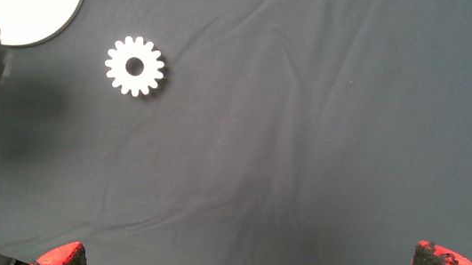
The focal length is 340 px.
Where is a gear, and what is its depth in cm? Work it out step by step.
Location: (135, 66)
Edge pixels: (134, 40), (134, 96)
Apparent size = 96 - 40 = 56 px
Actual size ≈ 5.0 cm
Distance = focal length × actual size / apparent size = 340 × 5.0 / 56 = 30.4 cm
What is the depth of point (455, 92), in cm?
36.0
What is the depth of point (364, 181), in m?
0.371
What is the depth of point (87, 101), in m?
0.333
